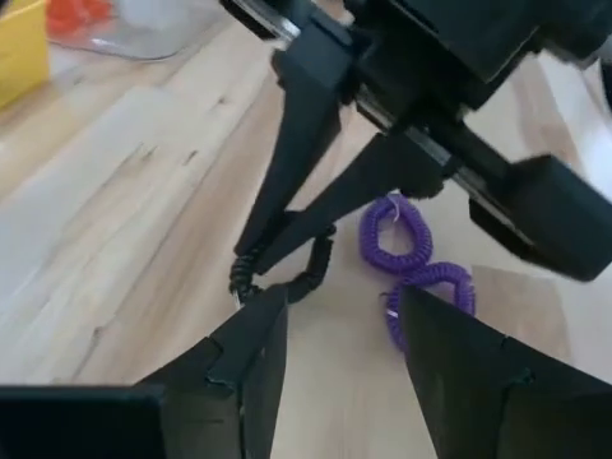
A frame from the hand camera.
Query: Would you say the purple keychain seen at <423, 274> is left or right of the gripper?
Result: right
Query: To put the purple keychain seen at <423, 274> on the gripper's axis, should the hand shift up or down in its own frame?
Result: down
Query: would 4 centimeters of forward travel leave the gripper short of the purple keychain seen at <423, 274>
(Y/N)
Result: Y
